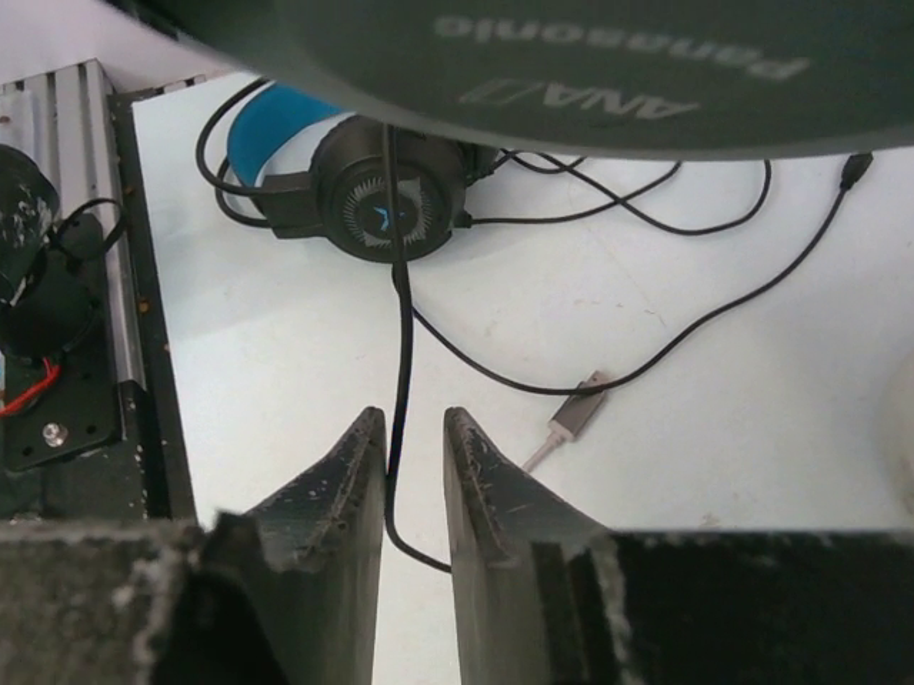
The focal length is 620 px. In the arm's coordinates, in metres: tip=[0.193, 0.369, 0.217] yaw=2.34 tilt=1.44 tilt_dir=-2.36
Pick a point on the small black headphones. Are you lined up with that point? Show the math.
Small black headphones: at (323, 200)
Where the gripper would land if it went straight down: (451, 582)
Error right in the image ≈ -0.068 m
Error up in the image ≈ 0.209 m
Image right, in the arm's axes = (cos(yaw), sin(yaw)) = (cos(2.34), sin(2.34)) = (-0.696, 0.718)
Image up, in the arm's axes = (-sin(yaw), cos(yaw)) = (-0.718, -0.696)
Move = error right × image right + error up × image up = -0.068 × (-0.696, 0.718) + 0.209 × (-0.718, -0.696) = (-0.103, -0.194) m
Goal = tip + move = (0.193, 0.369) + (-0.103, -0.194) = (0.090, 0.175) m
Length of the move = √((-0.103)² + (-0.194)²) = 0.220 m
Lined up (within 0.02 m)? 0.220 ≥ 0.02, so no
